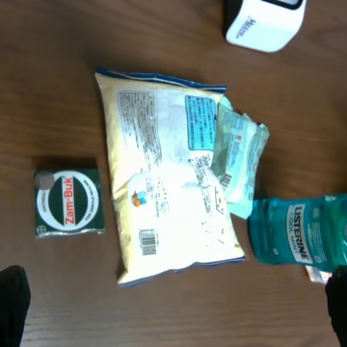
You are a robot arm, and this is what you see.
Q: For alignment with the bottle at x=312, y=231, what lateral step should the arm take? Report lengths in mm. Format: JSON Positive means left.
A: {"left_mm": -127}
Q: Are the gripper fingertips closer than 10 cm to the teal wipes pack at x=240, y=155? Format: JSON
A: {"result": false}
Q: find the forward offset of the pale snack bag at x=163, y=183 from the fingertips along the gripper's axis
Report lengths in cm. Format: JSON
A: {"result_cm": 20.0}
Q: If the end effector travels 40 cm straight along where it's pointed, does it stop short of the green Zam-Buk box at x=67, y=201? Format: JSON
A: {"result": false}
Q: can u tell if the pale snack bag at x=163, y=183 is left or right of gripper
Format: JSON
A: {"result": "left"}
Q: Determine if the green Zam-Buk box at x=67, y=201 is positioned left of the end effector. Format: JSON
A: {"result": true}
